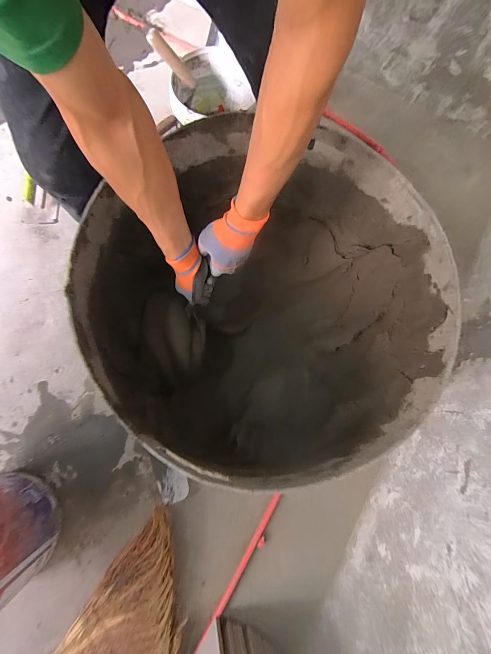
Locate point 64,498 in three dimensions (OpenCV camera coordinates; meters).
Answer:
(-0.456, 0.434, 0.664)

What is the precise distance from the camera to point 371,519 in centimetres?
70.7

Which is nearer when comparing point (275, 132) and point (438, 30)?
point (275, 132)

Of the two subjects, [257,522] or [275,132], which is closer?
[275,132]

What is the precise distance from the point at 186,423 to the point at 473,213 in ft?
3.833

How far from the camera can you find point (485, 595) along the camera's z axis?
1.365ft

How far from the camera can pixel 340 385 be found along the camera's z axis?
65.5cm

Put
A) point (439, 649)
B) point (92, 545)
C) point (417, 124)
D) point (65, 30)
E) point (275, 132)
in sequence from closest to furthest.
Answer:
point (65, 30) < point (275, 132) < point (439, 649) < point (92, 545) < point (417, 124)

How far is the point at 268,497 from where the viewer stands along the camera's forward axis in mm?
717

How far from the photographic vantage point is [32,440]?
2.307 ft

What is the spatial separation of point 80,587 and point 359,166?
107.8cm

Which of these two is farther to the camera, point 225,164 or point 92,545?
point 92,545

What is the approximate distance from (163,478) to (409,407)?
57.7 centimetres

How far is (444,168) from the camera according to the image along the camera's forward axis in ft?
3.688

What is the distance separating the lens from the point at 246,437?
58.0 cm

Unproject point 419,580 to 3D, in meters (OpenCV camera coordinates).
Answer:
(0.309, 0.456, 0.511)

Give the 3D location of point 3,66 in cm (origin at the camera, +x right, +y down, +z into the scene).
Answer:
(-31.2, -33.3, 36.3)

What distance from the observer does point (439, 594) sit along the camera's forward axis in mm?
468

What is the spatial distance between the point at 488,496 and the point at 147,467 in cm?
71.0

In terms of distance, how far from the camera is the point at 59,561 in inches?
25.27

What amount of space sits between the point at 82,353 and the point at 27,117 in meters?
0.334

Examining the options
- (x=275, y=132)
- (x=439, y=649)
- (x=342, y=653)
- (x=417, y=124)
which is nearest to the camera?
(x=275, y=132)

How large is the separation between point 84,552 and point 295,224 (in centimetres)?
94.4
